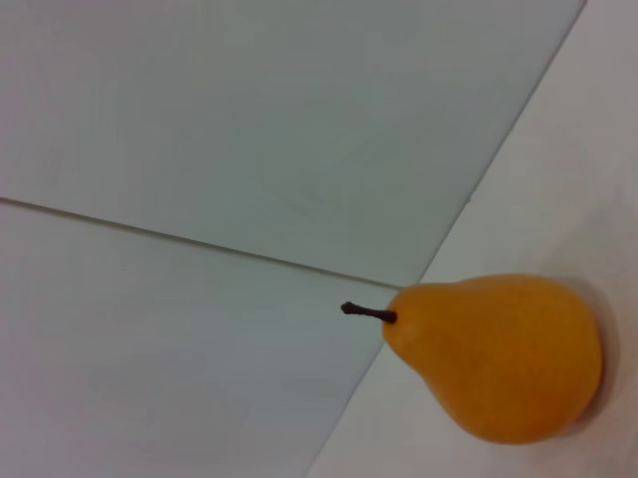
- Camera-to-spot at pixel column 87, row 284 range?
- 37.1 cm.
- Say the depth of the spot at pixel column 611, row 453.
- 21.6 cm.
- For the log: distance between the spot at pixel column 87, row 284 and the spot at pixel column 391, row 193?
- 19.2 cm.
